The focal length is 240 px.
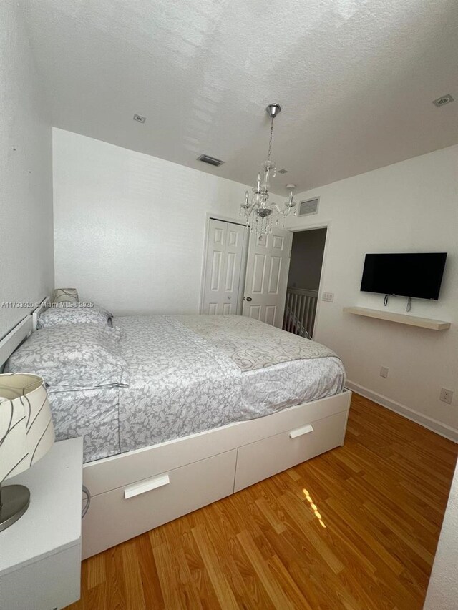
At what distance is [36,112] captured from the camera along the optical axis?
5.65 feet

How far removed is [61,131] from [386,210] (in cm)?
361

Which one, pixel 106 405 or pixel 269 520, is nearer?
pixel 106 405

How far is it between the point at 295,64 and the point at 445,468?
3077 millimetres

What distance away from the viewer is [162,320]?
8.27 feet

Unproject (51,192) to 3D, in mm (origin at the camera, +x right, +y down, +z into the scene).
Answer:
(-1789, -1137, 2396)

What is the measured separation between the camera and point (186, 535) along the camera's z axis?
4.13ft

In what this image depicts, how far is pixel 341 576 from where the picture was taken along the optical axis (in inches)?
44.8

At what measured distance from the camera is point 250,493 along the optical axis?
153cm

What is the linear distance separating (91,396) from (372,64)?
8.03 ft

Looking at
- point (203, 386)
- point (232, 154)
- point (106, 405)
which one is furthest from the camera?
point (232, 154)

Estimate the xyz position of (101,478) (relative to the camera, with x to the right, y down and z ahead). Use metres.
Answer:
(-0.58, 0.79, 1.08)

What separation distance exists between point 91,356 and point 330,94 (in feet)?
7.61

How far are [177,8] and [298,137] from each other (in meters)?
1.39

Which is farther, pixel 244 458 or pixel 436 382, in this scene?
pixel 436 382

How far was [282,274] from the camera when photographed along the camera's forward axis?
13.5 ft

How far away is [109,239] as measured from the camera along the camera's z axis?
112 inches

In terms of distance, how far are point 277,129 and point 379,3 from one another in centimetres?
105

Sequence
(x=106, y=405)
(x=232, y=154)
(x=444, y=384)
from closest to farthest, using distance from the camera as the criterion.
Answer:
(x=106, y=405)
(x=444, y=384)
(x=232, y=154)

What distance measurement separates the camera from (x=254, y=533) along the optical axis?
129cm

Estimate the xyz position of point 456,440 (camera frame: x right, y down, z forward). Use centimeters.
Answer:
(207, 124, 217)

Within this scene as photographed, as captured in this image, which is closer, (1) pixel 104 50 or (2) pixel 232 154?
(1) pixel 104 50

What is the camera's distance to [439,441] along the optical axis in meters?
2.17
